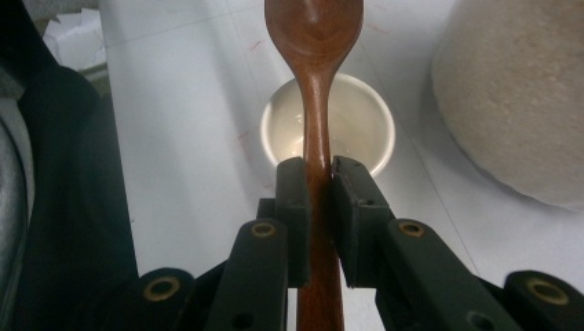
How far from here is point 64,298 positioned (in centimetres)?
25.2

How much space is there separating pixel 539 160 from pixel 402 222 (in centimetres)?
11.9

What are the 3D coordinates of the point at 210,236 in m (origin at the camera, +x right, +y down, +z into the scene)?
(-0.052, 0.046, 0.194)

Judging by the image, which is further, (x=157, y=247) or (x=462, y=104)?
(x=157, y=247)

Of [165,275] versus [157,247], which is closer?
[165,275]

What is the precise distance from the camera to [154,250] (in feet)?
0.63

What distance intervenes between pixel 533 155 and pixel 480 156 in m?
0.03

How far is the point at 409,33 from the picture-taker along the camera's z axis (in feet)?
0.80

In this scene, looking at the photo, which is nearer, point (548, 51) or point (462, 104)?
point (548, 51)

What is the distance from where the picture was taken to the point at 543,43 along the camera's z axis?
11.4 cm

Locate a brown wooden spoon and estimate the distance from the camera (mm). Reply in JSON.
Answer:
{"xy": [317, 83], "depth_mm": 102}

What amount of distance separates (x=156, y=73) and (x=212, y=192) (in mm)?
110

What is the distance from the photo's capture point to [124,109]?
22.5cm

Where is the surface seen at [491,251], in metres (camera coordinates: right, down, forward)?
(0.126, 0.054, 0.186)

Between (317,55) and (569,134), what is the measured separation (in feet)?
0.37

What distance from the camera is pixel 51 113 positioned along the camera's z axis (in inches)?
12.39

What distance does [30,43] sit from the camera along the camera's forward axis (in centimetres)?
36.5

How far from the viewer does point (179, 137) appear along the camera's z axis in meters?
0.22

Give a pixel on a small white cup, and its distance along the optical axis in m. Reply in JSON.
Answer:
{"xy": [345, 130], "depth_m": 0.185}
